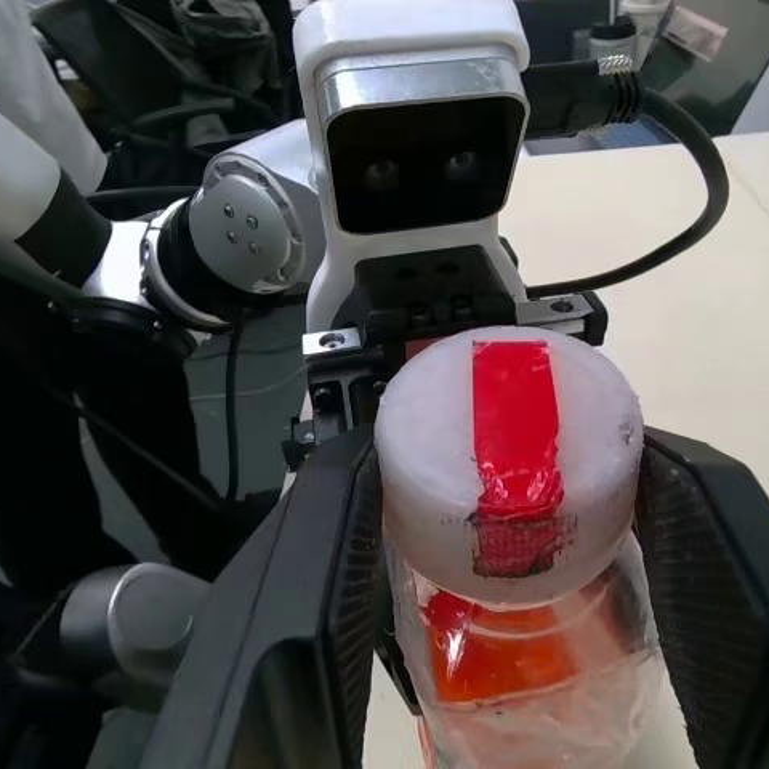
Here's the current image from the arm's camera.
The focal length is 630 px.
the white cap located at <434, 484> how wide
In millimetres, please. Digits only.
34
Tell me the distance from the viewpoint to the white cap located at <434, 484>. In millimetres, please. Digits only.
80
